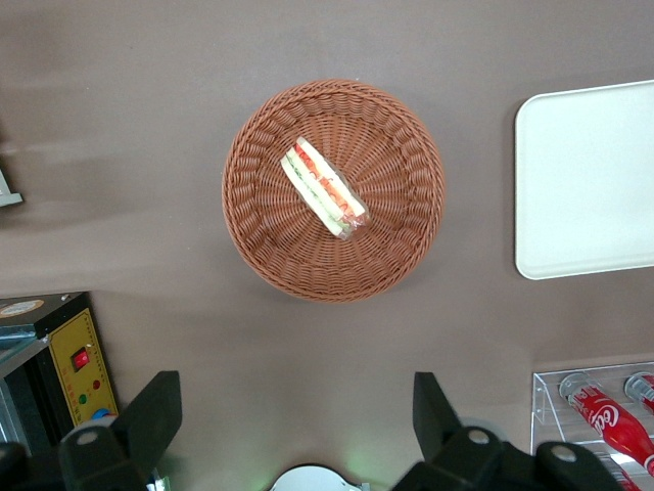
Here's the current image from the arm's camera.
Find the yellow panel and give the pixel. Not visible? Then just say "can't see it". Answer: (x=74, y=360)
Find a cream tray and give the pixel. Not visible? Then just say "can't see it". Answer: (x=593, y=184)
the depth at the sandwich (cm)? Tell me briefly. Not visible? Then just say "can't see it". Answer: It's roughly 47.4 centimetres from the lens.
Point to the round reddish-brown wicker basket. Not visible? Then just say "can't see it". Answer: (x=265, y=228)
